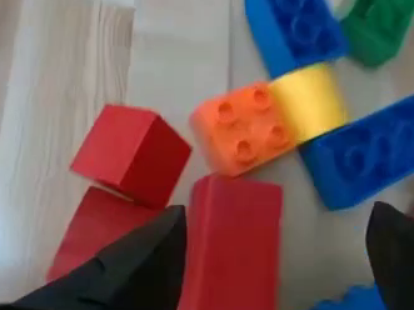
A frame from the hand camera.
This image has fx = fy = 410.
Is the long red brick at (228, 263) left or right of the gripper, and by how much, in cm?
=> Left: 1.3 centimetres
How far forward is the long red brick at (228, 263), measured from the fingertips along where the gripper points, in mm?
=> 20 millimetres
